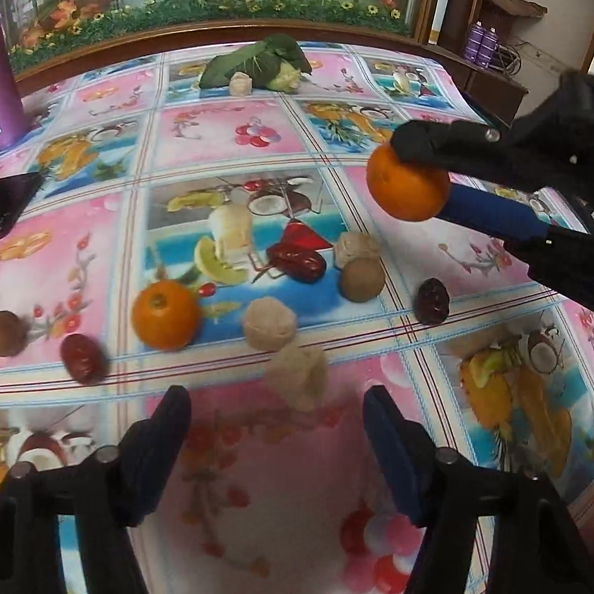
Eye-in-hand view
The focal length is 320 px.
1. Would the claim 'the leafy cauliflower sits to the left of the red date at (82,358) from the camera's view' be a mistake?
yes
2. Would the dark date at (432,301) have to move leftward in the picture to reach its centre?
yes
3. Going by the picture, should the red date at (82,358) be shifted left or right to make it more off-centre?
left
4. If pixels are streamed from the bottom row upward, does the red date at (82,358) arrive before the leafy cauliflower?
yes
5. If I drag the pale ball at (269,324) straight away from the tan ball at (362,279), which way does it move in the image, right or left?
left
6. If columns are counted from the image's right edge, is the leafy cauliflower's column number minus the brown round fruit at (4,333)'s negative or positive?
negative
